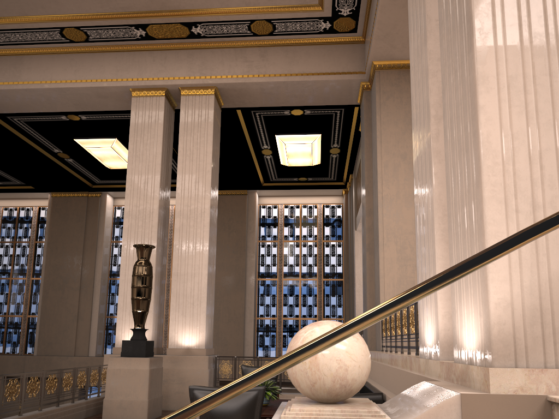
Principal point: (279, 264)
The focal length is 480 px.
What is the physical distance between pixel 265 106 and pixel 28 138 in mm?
6778

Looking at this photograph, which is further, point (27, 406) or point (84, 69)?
point (27, 406)

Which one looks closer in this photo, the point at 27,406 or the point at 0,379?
the point at 0,379

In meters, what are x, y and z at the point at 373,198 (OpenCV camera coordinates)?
(1.79, -1.27, 9.19)

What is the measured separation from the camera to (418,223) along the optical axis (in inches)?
164

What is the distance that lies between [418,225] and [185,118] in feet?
22.8

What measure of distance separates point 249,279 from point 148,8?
352 inches

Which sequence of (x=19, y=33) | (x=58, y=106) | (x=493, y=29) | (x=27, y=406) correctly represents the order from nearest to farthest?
(x=493, y=29)
(x=19, y=33)
(x=58, y=106)
(x=27, y=406)

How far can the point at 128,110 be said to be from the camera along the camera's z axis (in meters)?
10.9

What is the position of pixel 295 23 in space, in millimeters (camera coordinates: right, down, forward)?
(307, -4603, 9162)

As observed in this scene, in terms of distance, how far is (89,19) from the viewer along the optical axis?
9159 millimetres

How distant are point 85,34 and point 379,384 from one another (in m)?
8.69

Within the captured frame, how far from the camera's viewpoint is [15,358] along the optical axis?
1584cm

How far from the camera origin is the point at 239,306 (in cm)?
1581

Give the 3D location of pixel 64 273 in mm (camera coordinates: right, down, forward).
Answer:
(-7352, 287, 16461)

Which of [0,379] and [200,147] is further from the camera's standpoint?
[200,147]

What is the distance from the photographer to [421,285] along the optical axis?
1845mm

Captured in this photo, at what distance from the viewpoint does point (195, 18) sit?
9062mm

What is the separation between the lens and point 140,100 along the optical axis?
9910 millimetres

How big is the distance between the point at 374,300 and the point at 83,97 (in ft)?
24.4

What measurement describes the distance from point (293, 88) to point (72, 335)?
11.3 metres

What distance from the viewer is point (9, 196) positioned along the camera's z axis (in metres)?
17.5

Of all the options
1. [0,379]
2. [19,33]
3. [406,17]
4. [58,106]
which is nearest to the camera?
[0,379]
